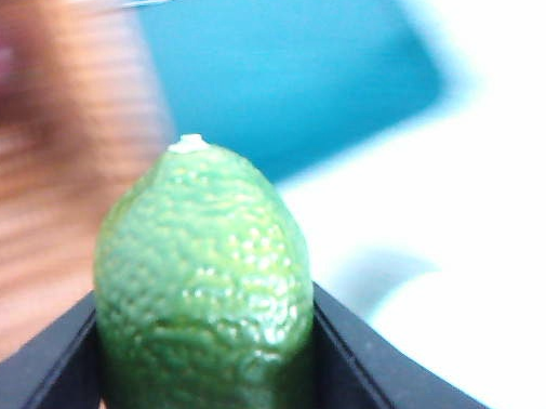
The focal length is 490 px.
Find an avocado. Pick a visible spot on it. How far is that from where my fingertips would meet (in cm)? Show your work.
Where the fingertips would meet: pixel (212, 295), depth: about 12.3 cm
Avocado: pixel (205, 286), depth: about 8.6 cm
Ahead = object depth - fingertip depth = 8.6 - 12.3 = -3.7 cm
Right of the fingertips: about -0.1 cm
Down from the fingertips: about -1.1 cm
Total distance = sqrt(ahead^2 + right^2 + down^2) = sqrt((-3.7)^2 + (-0.1)^2 + (-1.1)^2) = 3.9 cm
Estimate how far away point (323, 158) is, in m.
0.34
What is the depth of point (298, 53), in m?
0.37
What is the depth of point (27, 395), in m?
0.07
